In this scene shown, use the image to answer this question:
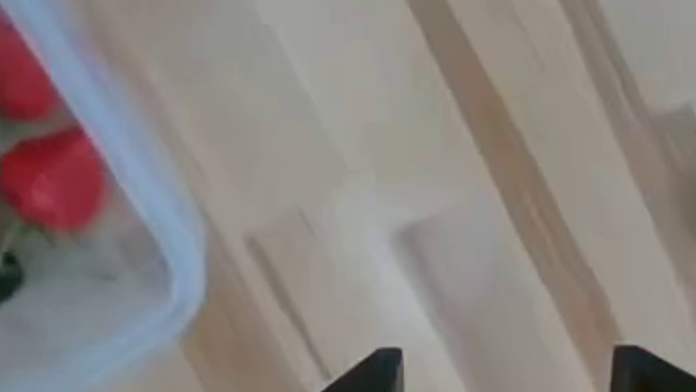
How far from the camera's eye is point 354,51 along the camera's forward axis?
22.8 centimetres

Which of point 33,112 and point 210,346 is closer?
point 33,112

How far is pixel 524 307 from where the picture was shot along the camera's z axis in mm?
233

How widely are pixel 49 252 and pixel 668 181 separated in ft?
0.739

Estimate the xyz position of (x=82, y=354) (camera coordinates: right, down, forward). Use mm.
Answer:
(-101, 61, 265)

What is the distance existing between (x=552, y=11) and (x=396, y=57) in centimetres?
5.4

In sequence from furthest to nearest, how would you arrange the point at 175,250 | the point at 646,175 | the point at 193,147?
the point at 193,147, the point at 646,175, the point at 175,250

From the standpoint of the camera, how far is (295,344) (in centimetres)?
25.1

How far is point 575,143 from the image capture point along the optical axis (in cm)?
22.0

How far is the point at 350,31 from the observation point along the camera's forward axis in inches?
8.96

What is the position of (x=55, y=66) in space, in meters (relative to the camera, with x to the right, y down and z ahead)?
(-0.098, -0.043, 0.246)

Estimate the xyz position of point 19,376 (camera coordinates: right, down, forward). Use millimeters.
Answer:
(-127, 71, 272)

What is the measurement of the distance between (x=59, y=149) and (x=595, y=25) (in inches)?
6.93

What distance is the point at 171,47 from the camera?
239 mm

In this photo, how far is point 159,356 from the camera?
0.261 m

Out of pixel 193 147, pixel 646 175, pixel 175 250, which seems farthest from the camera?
pixel 193 147

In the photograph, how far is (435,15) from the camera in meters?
0.222

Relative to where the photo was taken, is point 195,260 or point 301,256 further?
point 301,256

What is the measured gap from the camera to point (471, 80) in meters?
0.223

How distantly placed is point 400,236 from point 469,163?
36 millimetres

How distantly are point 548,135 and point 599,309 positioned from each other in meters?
0.067

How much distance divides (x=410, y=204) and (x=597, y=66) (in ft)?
0.260
